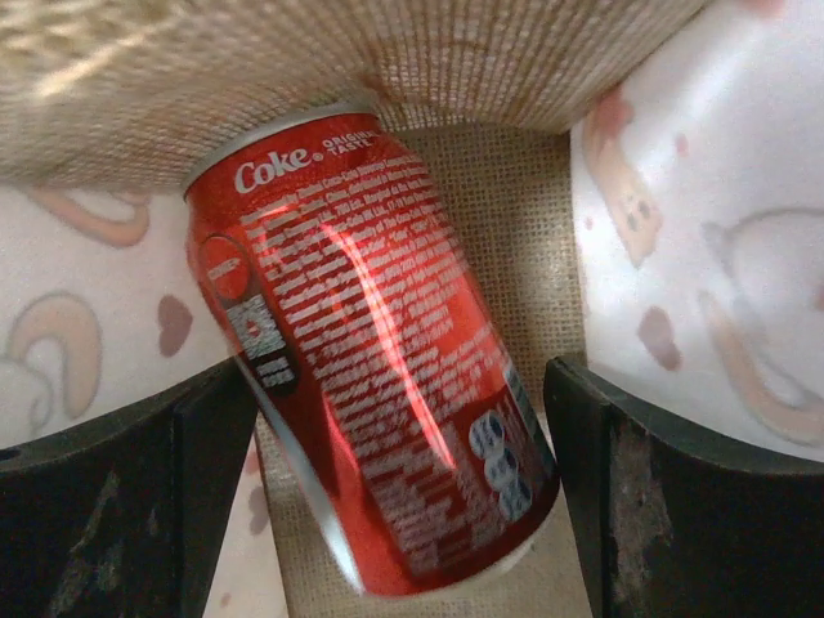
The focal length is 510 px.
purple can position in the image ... purple can not visible
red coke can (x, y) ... (374, 374)
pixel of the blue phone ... not in view
